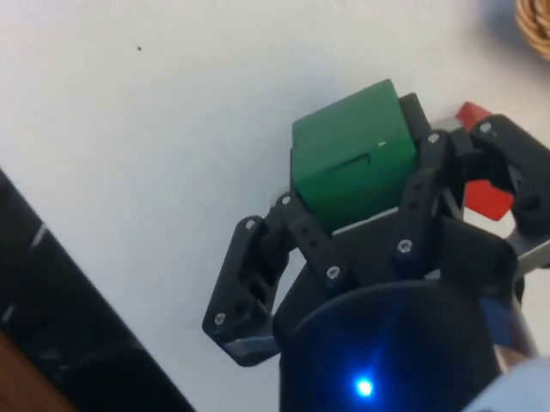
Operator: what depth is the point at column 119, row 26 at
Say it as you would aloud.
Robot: Thirty-five centimetres
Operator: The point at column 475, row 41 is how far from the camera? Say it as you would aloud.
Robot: Thirty-three centimetres
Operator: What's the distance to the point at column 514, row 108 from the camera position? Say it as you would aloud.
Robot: Thirty-five centimetres
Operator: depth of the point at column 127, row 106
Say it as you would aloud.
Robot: Thirty-eight centimetres
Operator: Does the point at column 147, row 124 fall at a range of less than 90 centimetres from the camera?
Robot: Yes
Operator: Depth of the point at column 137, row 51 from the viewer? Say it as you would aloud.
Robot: Thirty-six centimetres
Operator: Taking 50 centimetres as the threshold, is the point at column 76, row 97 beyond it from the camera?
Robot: No
